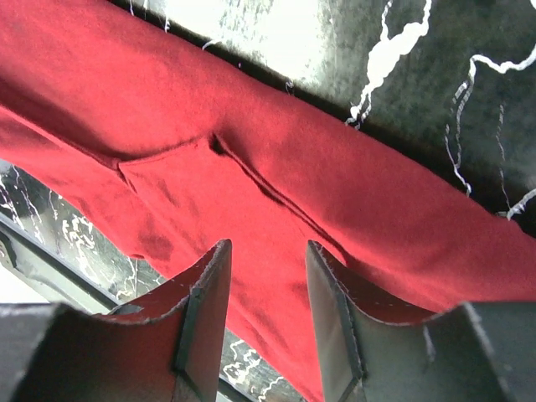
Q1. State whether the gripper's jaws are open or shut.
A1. Open

Q2. left/right distance from the fingertips to the point at (293, 193)
Measure in millimetres.
A2. Lining my fingers up with the point at (293, 193) takes a sideways move of 13 mm to the right.

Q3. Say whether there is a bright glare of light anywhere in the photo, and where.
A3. Yes, near the top

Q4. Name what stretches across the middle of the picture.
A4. A red cloth

